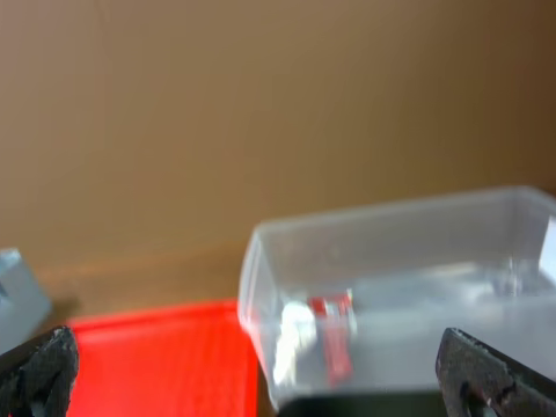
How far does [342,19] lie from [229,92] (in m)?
0.190

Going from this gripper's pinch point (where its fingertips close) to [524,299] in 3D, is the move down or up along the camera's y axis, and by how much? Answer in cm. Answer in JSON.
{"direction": "down", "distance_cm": 3.1}

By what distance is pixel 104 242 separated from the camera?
0.669 meters

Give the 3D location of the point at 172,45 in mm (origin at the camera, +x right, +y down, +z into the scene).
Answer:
(-156, -238, 539)

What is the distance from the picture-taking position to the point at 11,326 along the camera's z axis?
1.584 feet

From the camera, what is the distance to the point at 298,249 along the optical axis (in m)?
0.461

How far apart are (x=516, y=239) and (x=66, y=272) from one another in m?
0.705

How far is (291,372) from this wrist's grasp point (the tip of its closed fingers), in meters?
0.261

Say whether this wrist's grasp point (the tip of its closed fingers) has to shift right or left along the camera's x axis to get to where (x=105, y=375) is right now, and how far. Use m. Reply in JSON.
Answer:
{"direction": "left", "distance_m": 0.190}

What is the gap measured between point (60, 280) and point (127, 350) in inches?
11.29

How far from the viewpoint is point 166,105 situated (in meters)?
0.574

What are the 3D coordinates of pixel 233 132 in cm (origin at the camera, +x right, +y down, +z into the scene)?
(-7.1, -12.0, 59.3)

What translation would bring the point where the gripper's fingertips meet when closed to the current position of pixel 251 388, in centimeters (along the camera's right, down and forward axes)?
(-2.0, 14.1, 27.1)

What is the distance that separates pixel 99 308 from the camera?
1.786 ft

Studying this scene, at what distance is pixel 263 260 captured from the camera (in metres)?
0.430

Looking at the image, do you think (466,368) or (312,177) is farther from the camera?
(312,177)

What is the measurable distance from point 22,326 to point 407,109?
0.643m

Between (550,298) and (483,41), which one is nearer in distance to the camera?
(550,298)

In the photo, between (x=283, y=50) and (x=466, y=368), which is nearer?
(x=466, y=368)

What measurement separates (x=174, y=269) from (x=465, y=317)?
452 mm

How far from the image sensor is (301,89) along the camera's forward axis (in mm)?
570

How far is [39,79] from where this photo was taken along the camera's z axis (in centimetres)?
55.2

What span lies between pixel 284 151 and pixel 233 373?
347 millimetres

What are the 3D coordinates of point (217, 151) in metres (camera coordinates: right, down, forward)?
(-0.099, -0.093, 0.605)

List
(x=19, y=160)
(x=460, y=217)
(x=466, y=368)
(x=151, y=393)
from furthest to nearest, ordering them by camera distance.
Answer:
(x=19, y=160)
(x=460, y=217)
(x=151, y=393)
(x=466, y=368)

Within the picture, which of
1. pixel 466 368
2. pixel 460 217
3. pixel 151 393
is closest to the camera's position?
pixel 466 368

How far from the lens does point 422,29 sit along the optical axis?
0.539 meters
